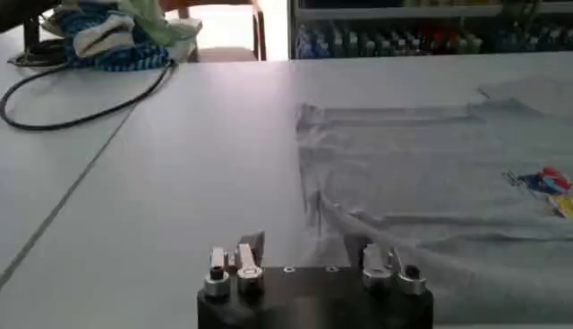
So how far away from us is the spot at (57,187) in this picture?
Answer: 369 millimetres
which one closer to camera, the spot at (487,109) or the spot at (222,210)?
Answer: The spot at (222,210)
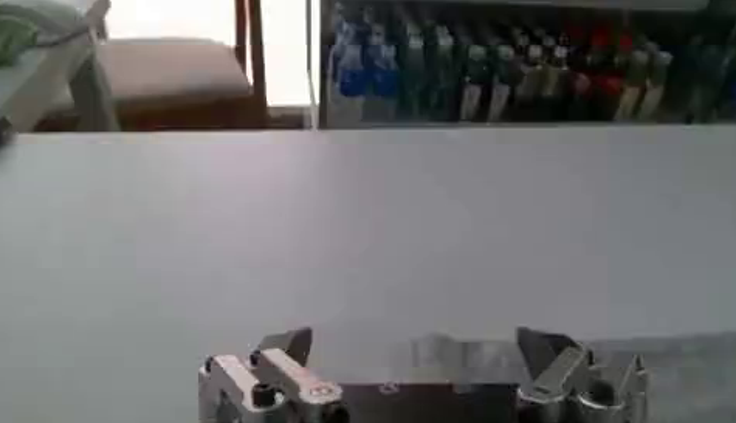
So how far away from us is the spot at (273,234) in this picture?
Answer: 321 millimetres
which one closer to camera, the spot at (578,216) or the spot at (67,20)?
Answer: The spot at (578,216)
